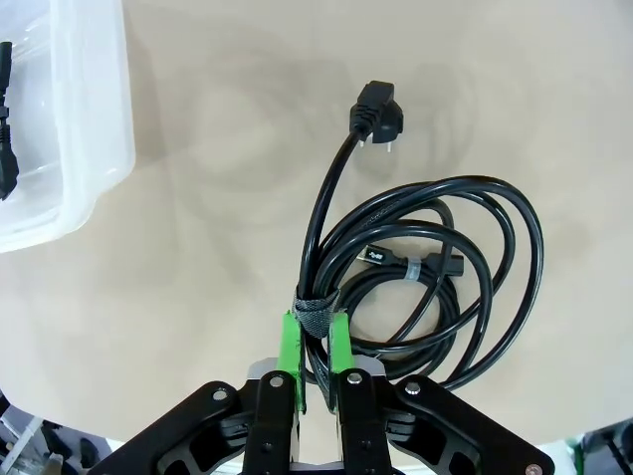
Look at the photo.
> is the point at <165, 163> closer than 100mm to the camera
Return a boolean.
false
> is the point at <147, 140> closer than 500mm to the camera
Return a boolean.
true
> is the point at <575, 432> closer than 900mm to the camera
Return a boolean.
true
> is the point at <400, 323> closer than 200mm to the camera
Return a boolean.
false
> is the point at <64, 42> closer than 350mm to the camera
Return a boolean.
true
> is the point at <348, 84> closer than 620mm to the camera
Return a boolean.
true
